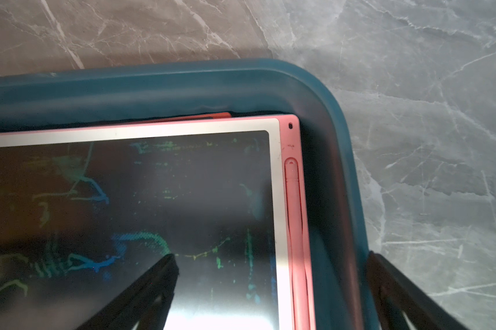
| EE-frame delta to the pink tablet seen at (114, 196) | Left: 11cm, up: 0cm, forward: 5cm. |
